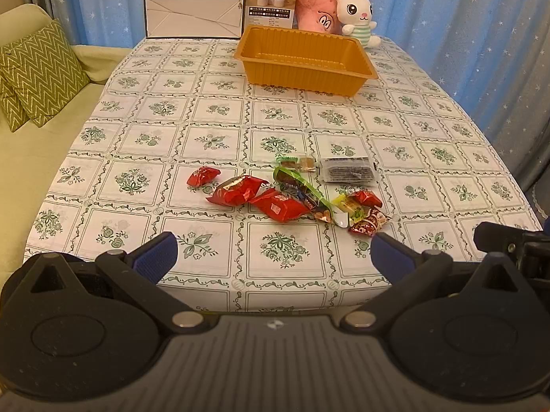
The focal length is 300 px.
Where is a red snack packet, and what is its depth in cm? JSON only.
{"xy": [237, 190], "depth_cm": 34.8}
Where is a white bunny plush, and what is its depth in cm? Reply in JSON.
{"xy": [353, 8], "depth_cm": 71.2}
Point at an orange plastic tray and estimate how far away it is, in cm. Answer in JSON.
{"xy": [283, 53], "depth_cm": 69.1}
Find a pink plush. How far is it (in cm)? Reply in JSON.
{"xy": [316, 4], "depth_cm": 74.0}
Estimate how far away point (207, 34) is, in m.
0.742
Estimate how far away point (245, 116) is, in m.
0.504
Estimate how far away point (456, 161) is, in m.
0.473
